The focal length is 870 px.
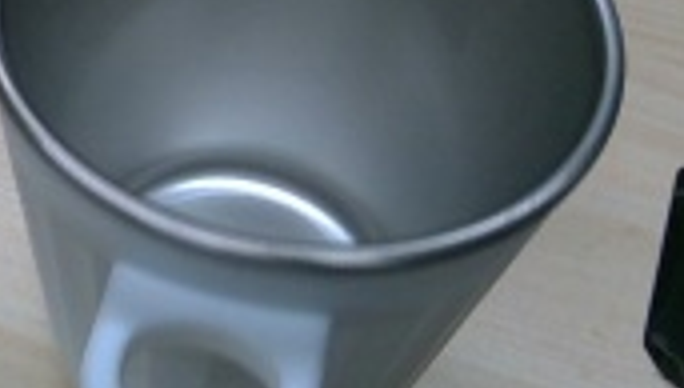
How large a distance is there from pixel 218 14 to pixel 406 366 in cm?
7.7

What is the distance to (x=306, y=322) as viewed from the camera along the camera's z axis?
0.11 m

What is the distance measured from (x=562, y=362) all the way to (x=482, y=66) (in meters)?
0.09

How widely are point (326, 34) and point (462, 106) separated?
0.03 meters

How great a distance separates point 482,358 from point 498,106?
75 mm

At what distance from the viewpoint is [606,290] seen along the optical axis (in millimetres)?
228

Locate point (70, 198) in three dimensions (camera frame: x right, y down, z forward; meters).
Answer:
(-0.033, 0.001, 0.101)

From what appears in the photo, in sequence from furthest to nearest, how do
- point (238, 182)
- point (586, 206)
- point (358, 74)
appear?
point (586, 206) → point (238, 182) → point (358, 74)

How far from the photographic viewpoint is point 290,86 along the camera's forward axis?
0.607ft

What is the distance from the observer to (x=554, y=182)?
11.3 cm

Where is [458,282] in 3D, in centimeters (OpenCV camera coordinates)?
(1.4, 1.1, 11.6)

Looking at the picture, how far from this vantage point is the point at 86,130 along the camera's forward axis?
0.544ft

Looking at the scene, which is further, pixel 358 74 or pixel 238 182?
pixel 238 182

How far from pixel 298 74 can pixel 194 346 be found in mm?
88

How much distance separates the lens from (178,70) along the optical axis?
0.18 metres

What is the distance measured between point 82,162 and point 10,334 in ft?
0.35

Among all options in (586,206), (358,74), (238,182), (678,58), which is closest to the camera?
(358,74)

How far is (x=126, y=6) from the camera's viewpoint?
15.9cm

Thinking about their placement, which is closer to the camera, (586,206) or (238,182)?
(238,182)

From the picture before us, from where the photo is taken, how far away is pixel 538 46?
0.482ft

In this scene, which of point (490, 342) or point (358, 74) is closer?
point (358, 74)

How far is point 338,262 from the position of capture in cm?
10.1

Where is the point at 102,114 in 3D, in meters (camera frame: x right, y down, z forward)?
(-0.048, -0.016, 0.170)
